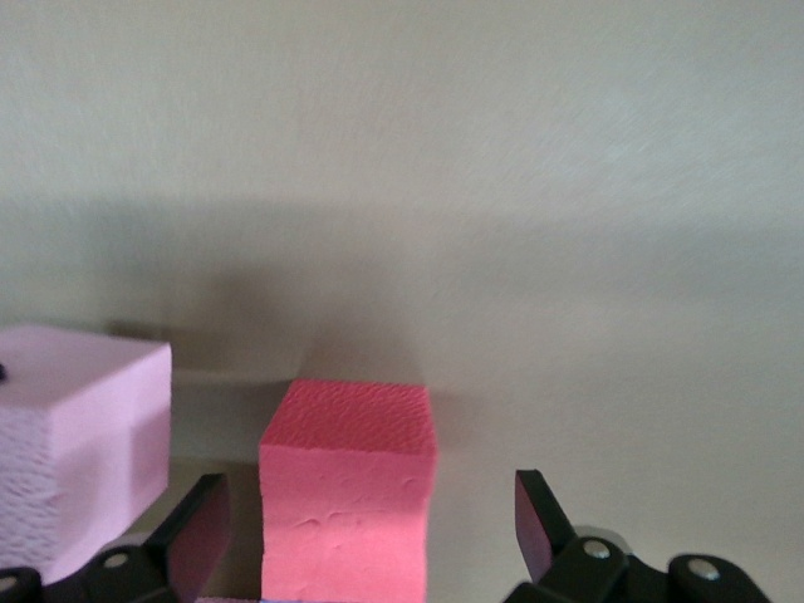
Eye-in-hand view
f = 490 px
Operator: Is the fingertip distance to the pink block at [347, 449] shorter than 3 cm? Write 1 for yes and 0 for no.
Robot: 1
